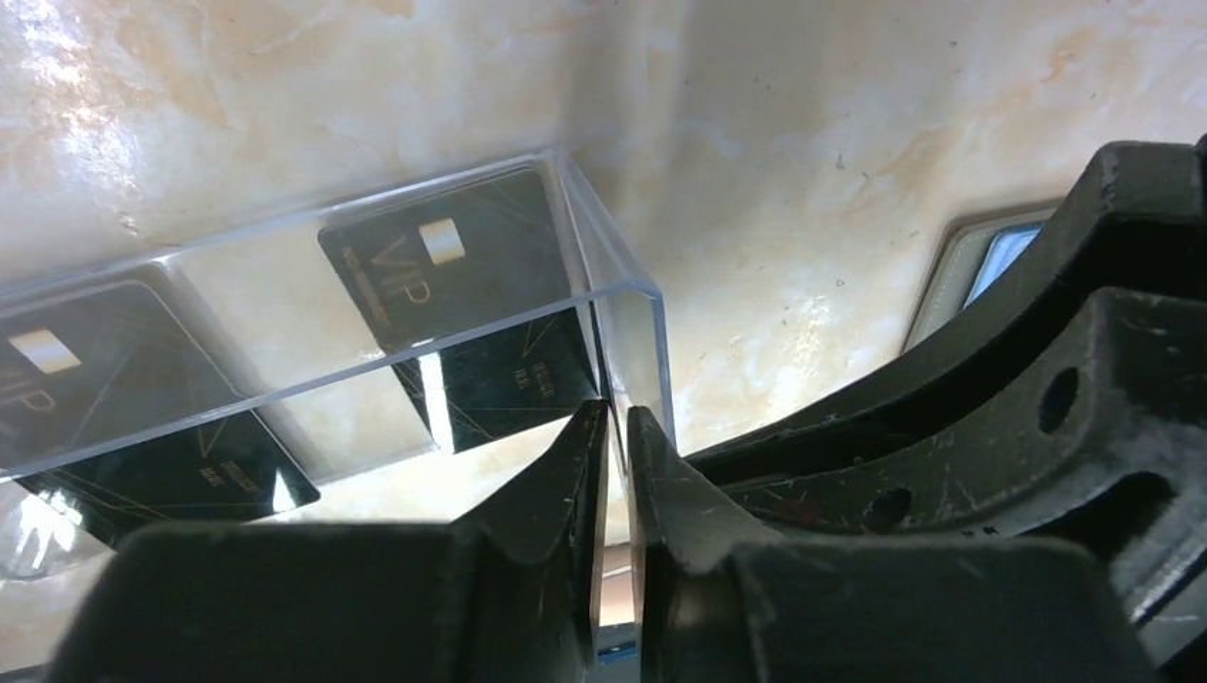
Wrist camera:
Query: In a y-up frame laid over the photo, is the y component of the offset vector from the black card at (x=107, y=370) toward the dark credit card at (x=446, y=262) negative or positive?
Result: Positive
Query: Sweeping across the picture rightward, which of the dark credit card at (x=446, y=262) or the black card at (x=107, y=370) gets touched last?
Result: The dark credit card
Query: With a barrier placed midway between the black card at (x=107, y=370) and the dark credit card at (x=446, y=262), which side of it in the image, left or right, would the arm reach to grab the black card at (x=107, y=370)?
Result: Left
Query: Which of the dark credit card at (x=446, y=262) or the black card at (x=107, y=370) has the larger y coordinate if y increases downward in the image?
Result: The black card
